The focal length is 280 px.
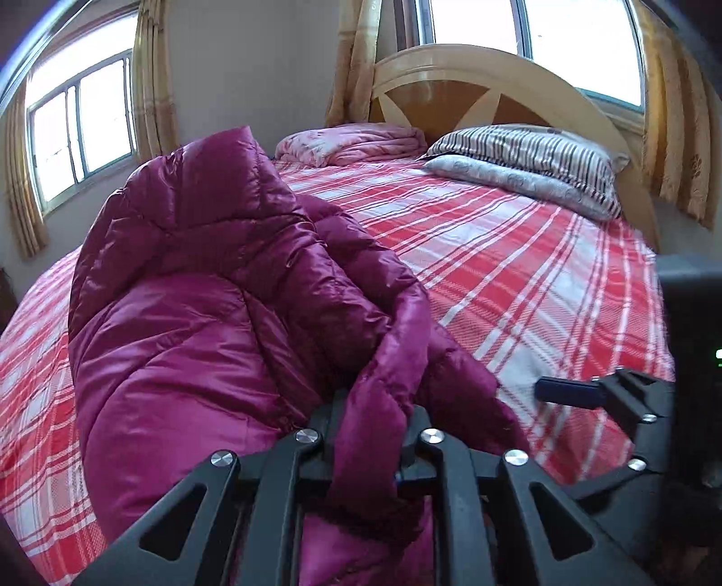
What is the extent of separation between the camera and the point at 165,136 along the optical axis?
1269 millimetres

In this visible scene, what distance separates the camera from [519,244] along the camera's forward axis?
1.107 feet

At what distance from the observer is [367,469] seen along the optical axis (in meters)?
0.072

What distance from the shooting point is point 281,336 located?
0.449ft

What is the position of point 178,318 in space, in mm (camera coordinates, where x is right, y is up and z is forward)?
(-103, -4, 130)

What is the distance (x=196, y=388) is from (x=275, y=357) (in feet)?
0.137

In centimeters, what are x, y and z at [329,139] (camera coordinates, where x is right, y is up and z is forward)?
(-12.6, 64.5, 90.6)

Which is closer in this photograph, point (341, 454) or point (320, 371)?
point (341, 454)

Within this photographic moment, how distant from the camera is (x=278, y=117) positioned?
175.6 cm

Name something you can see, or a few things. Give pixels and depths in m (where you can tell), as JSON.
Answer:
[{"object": "red plaid bed sheet", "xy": [519, 270]}, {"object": "magenta puffer jacket", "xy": [203, 293], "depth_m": 0.142}, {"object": "wooden headboard", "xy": [451, 85], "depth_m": 0.821}, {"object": "folded pink quilt", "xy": [352, 144], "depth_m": 0.915}]

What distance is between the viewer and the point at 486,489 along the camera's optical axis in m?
0.065

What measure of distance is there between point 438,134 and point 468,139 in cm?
46.1

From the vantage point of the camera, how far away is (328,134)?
93.6 centimetres

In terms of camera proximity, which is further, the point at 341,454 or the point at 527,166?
the point at 527,166

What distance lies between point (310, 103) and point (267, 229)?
2.182 meters

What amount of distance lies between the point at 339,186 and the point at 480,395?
0.613 metres

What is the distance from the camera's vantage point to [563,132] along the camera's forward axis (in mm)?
543

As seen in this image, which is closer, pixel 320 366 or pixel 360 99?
pixel 320 366
